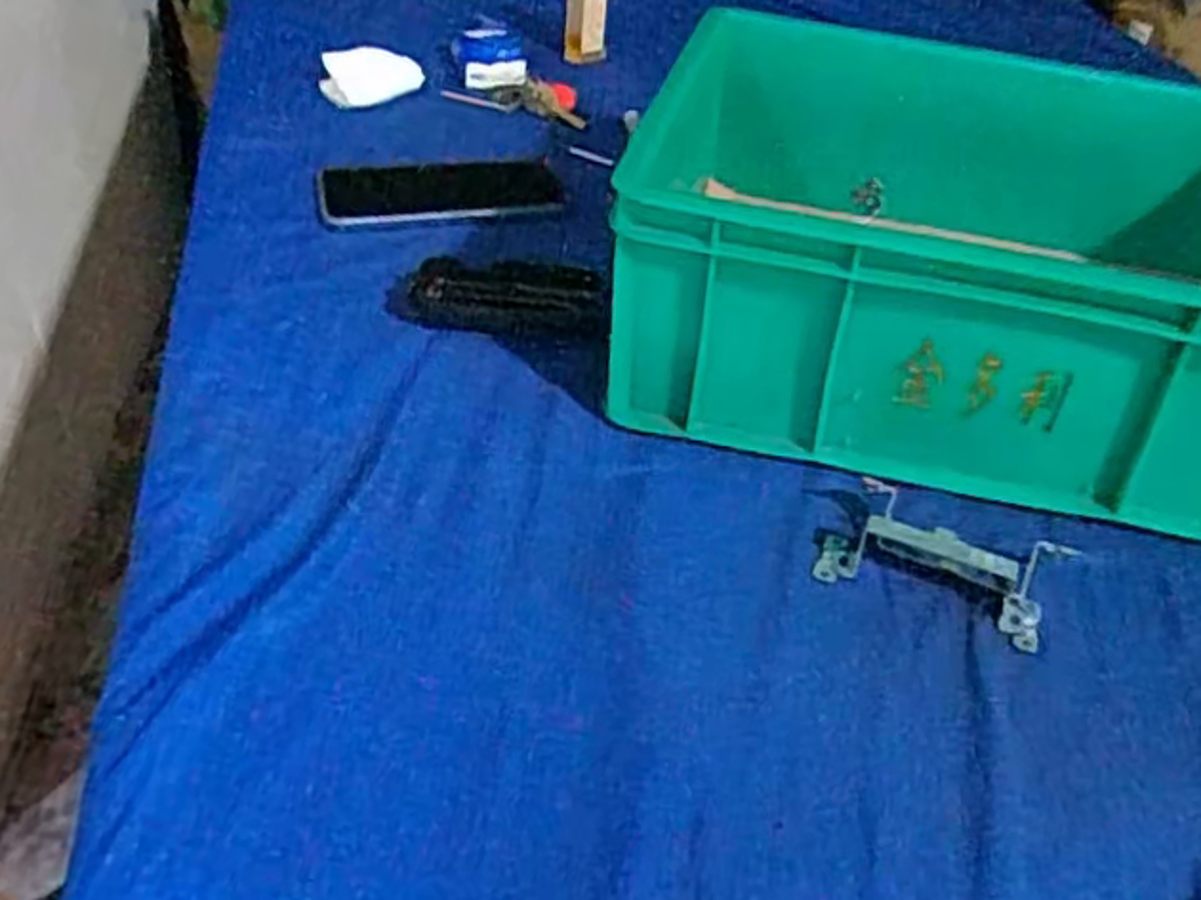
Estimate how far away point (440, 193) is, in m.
0.770
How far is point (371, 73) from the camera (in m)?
0.893
